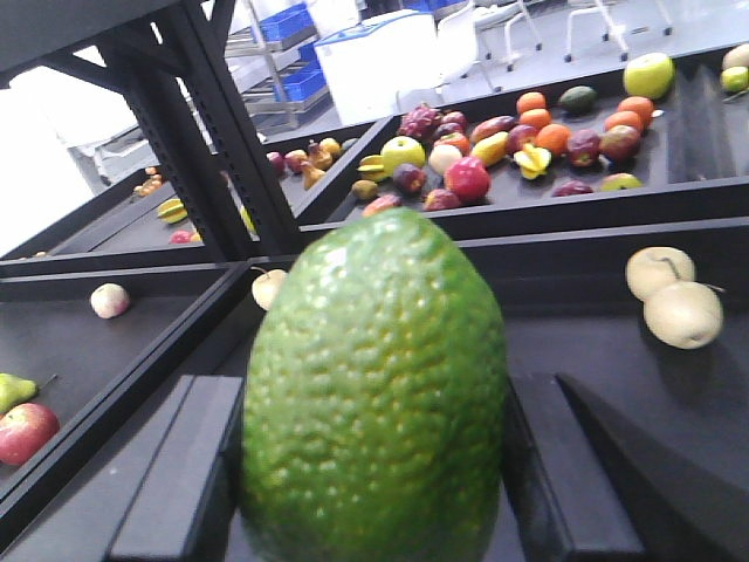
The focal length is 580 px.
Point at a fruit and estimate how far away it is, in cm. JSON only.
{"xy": [375, 388], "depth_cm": 10.2}
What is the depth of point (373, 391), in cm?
10.2
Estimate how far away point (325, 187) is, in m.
1.452
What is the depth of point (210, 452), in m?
0.099
